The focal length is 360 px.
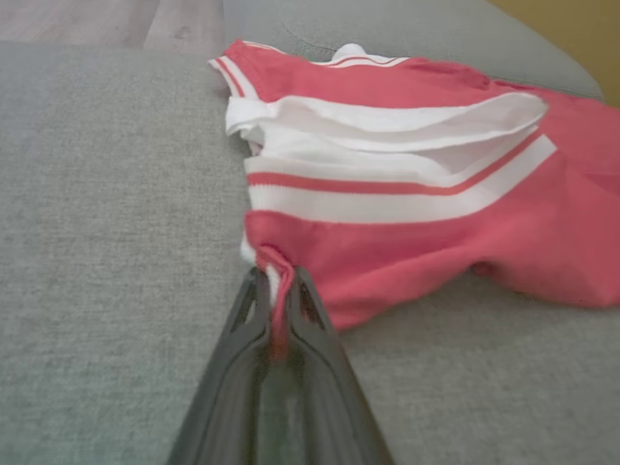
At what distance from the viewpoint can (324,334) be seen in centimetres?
7.8

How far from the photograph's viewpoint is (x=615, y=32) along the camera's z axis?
63.0 cm

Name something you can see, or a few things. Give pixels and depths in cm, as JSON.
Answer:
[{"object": "garment", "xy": [542, 210], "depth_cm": 15.0}]

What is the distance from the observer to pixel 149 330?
0.09 meters

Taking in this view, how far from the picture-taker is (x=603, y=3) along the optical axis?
0.65 meters

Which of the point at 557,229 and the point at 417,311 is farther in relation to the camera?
the point at 557,229

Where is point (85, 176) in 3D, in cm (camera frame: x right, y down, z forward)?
(-8.2, -2.1, 12.6)

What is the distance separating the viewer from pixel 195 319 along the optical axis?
9.7 cm

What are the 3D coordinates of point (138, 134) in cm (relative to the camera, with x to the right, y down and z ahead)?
(-7.4, -4.2, 15.1)

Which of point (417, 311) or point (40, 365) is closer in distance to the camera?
point (40, 365)

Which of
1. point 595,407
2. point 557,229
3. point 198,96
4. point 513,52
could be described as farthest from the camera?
point 513,52

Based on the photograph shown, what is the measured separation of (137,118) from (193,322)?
0.11 metres

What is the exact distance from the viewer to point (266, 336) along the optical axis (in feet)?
0.25

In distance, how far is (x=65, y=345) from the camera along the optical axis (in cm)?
8.4

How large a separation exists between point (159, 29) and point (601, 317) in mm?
1469

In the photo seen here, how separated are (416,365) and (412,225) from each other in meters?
0.04

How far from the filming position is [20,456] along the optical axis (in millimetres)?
66

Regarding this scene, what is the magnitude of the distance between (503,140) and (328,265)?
0.10 meters
